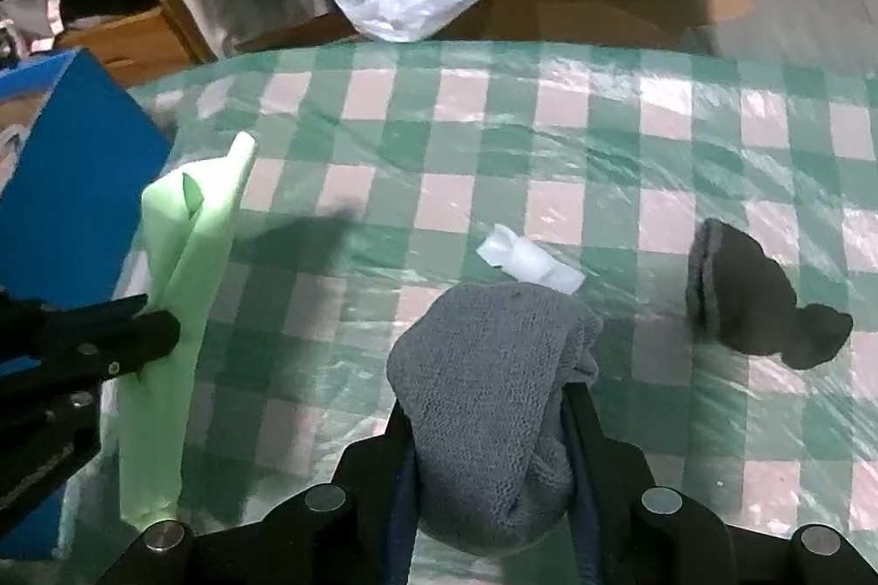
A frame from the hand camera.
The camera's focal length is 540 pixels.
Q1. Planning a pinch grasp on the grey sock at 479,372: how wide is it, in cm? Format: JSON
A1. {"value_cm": 3.3}

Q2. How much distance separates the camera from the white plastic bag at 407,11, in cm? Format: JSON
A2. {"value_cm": 44.7}

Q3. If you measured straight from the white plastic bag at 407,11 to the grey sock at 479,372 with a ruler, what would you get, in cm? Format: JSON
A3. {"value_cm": 43.5}

